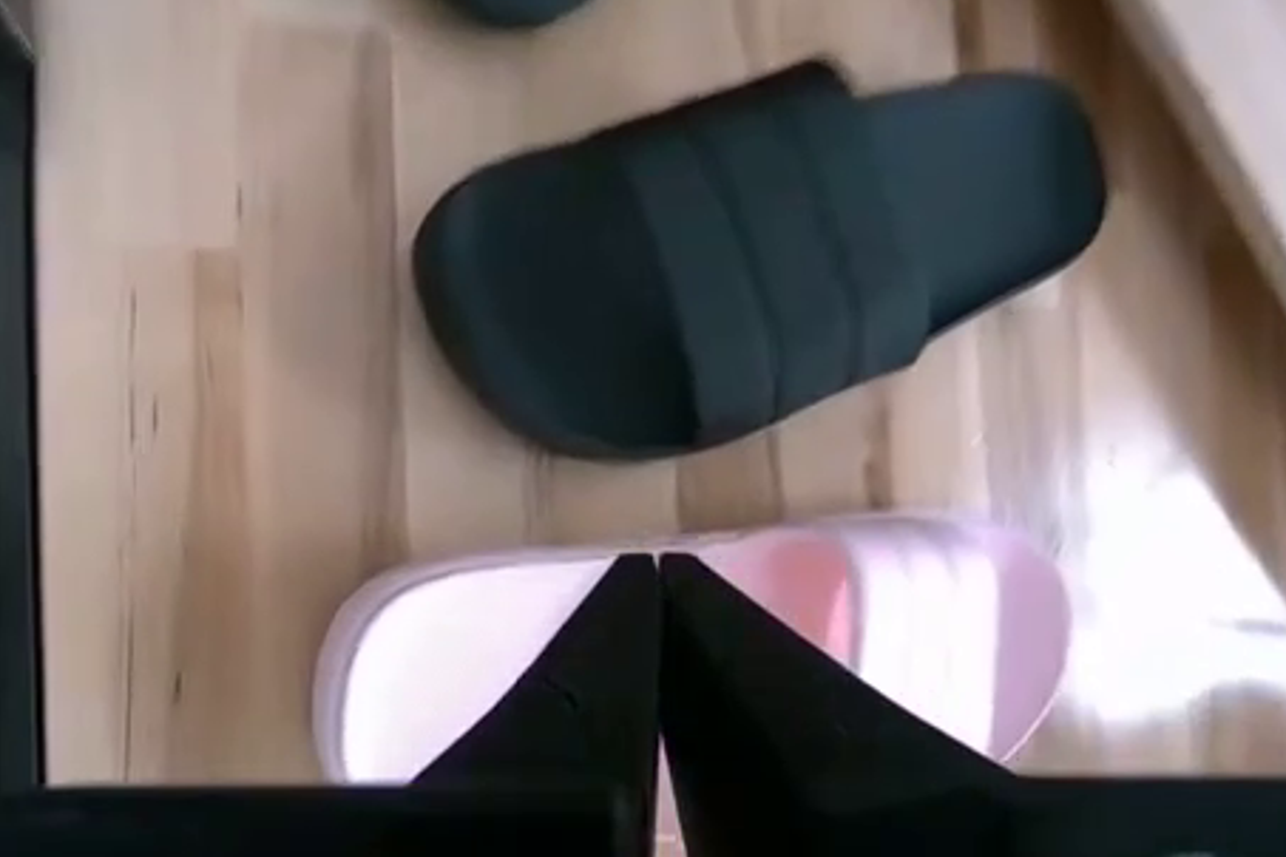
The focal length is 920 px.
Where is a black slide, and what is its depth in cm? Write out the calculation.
Position in the image: (762, 248)
Edge pixels: (717, 96), (816, 401)
Apparent size = sqrt((816 - 717)**2 + (401 - 96)**2) = 321 px
Real size ~ 9.1 cm
Depth = focal length * real size / apparent size = 920 * 9.1 / 321 = 26.1 cm
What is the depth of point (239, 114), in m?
0.258
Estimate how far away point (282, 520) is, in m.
0.254
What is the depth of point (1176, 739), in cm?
36.7
